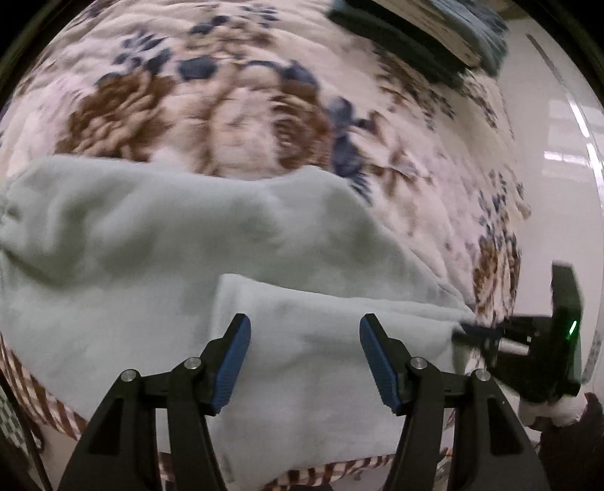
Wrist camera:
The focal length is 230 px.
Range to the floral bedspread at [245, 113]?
18.1 centimeters
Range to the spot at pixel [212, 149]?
17.2 centimeters
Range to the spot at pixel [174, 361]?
14.0 centimeters
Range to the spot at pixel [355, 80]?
22.4 centimeters
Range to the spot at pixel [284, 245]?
17.0 centimeters
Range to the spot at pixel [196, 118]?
16.5 centimeters
